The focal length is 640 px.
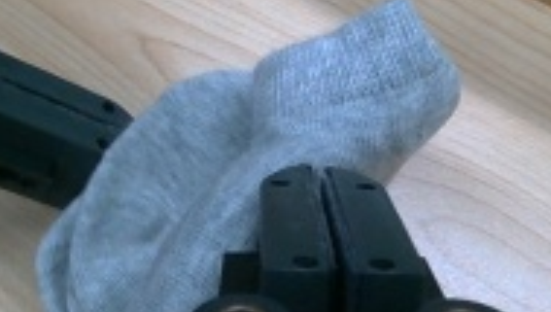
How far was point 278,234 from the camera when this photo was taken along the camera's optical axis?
0.261 ft

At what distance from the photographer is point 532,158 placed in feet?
0.527

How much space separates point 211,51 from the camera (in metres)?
0.185

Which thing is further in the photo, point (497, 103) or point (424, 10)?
point (424, 10)

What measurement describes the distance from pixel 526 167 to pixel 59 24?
0.456 feet

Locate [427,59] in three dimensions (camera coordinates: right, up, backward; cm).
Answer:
(2.2, 1.4, -9.3)

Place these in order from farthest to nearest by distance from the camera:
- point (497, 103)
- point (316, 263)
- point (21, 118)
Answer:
1. point (497, 103)
2. point (21, 118)
3. point (316, 263)

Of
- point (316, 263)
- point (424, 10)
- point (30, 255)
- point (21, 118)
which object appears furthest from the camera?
point (424, 10)

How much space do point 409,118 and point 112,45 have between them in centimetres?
11.8

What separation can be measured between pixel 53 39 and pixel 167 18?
0.034 metres

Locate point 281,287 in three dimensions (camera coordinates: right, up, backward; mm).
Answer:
(1, -15, -74)

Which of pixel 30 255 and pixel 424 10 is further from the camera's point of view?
pixel 424 10

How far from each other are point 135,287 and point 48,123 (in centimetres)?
4.3

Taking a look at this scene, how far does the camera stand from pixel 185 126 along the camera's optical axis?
115mm

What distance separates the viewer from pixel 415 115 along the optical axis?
9.5cm

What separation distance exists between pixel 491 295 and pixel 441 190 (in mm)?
29

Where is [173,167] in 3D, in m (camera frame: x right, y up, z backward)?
(-0.018, -0.002, -0.112)

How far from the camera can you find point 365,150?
0.095 metres

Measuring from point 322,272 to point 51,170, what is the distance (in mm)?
75

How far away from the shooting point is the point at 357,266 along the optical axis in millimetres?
74

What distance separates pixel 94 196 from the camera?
11.0 centimetres

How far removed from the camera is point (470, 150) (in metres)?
0.163
